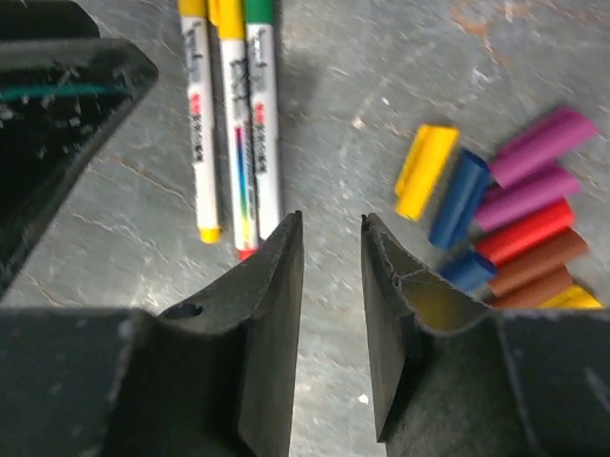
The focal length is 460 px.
The yellow cap near (433,146) width, in millimeters? Format: JSON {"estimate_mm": 16}
How long is the yellow cap near (433,146), measured along its longest visible side, in millimeters? Format: JSON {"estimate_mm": 41}
